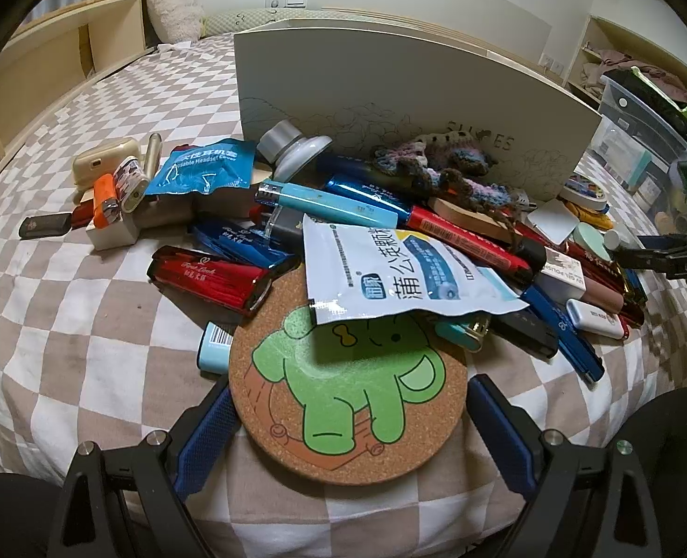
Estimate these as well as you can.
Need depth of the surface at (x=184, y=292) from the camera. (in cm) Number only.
13.0

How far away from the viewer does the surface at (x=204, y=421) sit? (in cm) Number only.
7.5

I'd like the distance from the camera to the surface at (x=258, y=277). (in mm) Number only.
115

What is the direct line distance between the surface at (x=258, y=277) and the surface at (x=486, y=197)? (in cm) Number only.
14.2

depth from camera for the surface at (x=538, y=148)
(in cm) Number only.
18.6

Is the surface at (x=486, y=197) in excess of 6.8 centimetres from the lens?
yes

